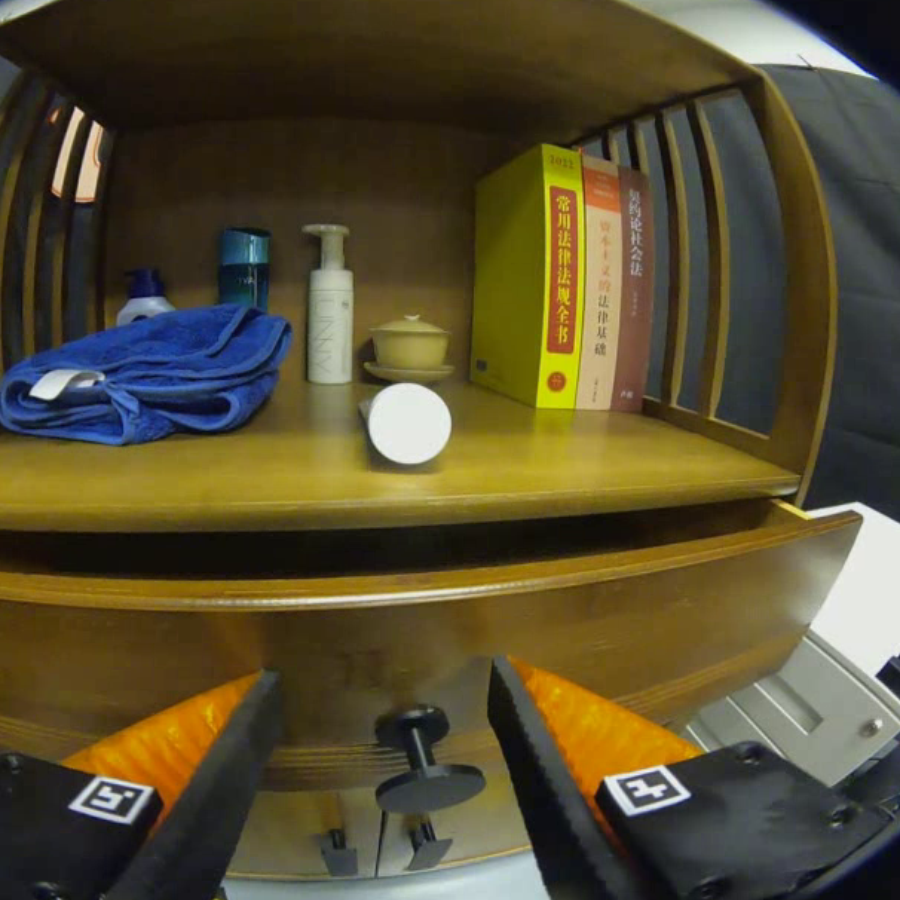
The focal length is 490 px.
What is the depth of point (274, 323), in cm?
34.3
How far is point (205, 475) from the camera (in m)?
0.21
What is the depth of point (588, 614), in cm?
13.9
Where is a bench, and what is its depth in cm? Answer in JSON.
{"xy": [339, 487], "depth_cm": 20.3}
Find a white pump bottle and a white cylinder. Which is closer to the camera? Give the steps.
White pump bottle: at (328, 309), depth ~ 44.8 cm
White cylinder: at (407, 422), depth ~ 21.9 cm
Comparison: 21.9 < 44.8
Closer: white cylinder
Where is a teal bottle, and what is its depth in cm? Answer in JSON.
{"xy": [244, 268], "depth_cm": 41.9}
